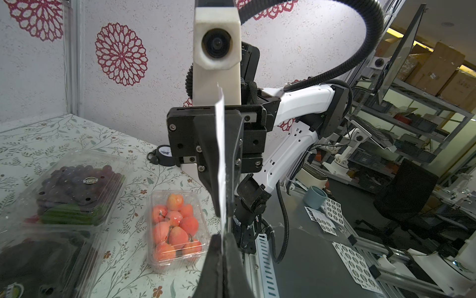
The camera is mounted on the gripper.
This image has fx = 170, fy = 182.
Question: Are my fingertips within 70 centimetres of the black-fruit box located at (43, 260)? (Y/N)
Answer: Y

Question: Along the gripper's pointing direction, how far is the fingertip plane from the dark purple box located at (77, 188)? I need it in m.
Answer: Still 0.20 metres.

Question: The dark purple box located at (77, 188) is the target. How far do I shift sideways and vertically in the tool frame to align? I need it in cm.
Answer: In the tool frame, pointing the fingers straight at the dark purple box located at (77, 188) calls for a shift of 30 centimetres to the left and 13 centimetres down.

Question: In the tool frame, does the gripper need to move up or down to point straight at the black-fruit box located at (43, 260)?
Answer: In the gripper frame, pointing straight at the black-fruit box located at (43, 260) requires the gripper to move down.

